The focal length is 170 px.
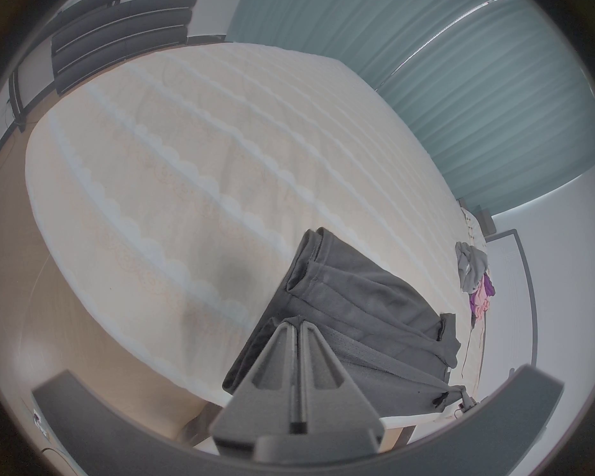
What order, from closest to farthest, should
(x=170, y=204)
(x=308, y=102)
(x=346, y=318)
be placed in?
(x=170, y=204) < (x=346, y=318) < (x=308, y=102)

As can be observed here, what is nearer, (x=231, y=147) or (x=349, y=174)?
(x=231, y=147)

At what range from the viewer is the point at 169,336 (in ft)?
0.31

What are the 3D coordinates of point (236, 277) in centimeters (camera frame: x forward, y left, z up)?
(13.7, 5.4, -3.4)

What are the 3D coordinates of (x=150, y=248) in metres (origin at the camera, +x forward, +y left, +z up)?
(0.107, 0.119, -0.008)

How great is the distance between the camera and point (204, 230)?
0.13 metres

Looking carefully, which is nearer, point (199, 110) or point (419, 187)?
point (199, 110)

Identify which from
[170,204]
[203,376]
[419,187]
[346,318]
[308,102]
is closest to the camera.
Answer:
[203,376]

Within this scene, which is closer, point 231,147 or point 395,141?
point 231,147

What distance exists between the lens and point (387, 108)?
0.74 m

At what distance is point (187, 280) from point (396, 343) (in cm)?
26.7

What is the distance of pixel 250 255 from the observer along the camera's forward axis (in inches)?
5.87

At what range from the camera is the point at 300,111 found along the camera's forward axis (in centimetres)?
26.4

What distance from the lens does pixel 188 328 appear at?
10.5 cm

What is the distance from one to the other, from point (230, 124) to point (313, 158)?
0.411ft

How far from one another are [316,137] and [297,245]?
0.20 m

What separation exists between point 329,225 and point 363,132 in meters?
0.33

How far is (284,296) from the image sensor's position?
146 mm

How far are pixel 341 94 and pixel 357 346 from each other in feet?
2.05

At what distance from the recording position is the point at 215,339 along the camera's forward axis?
0.11 meters

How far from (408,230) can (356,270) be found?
0.23 meters

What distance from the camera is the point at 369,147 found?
0.35 m

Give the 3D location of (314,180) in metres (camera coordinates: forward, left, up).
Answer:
(0.220, -0.023, 0.079)
